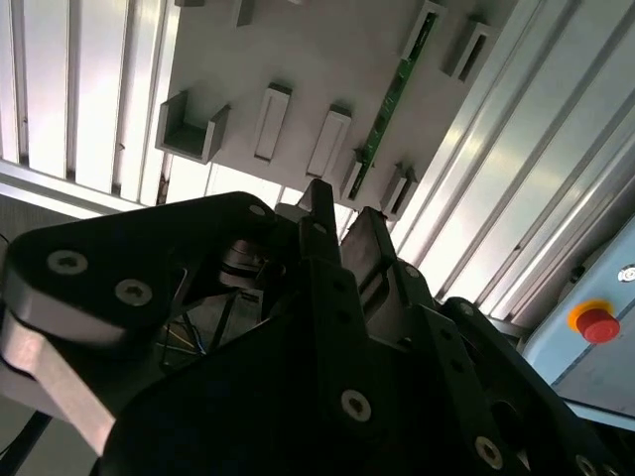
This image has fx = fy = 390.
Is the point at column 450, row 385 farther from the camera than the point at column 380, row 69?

no

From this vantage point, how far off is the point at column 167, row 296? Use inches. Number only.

2.9

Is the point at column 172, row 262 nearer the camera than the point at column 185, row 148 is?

yes

